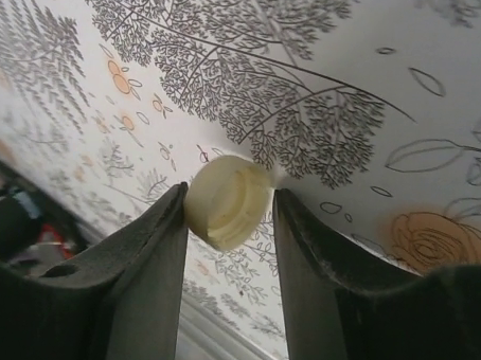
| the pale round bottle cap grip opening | 1.1 inches |
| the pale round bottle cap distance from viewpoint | 5.5 inches |
